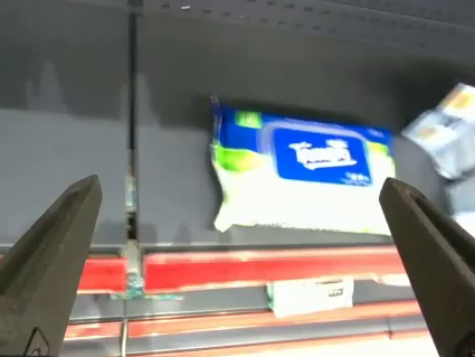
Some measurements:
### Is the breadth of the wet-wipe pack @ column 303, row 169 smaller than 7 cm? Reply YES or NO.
NO

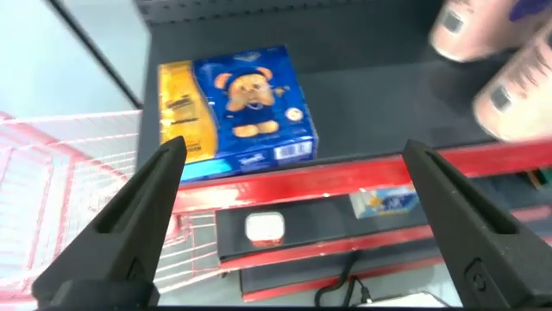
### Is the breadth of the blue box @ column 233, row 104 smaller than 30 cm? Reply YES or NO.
YES

